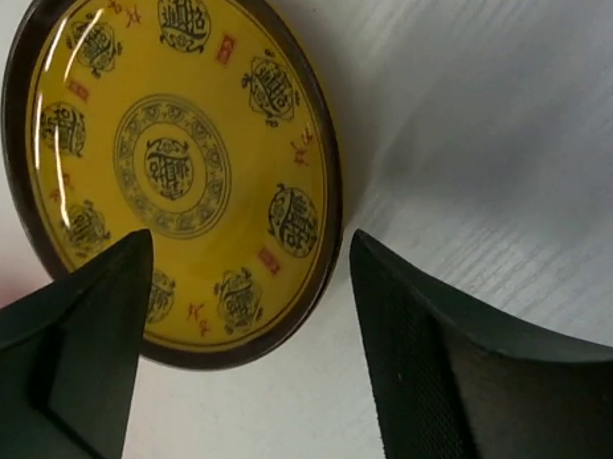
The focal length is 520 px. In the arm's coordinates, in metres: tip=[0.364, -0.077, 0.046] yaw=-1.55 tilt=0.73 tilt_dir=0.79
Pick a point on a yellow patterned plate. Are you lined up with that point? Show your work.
Yellow patterned plate: pixel (164, 109)
Spot straight below the gripper: (288, 196)
Gap right in the picture ≈ -0.049 m
Gap up in the picture ≈ 0.022 m
Picture right, in the arm's axes = (cos(yaw), sin(yaw)) = (cos(-1.55), sin(-1.55)) = (0.021, -1.000)
Picture up, in the arm's axes = (-sin(yaw), cos(yaw)) = (1.000, 0.021)
Move = gap right × picture right + gap up × picture up = -0.049 × (0.021, -1.000) + 0.022 × (1.000, 0.021) = (0.021, 0.049) m
New position = tip + move = (0.364, -0.077) + (0.021, 0.049) = (0.385, -0.028) m
Distance to move = √(0.021² + 0.049²) = 0.053 m
Lined up (within 0.02 m)? 0.053 ≥ 0.02, so no
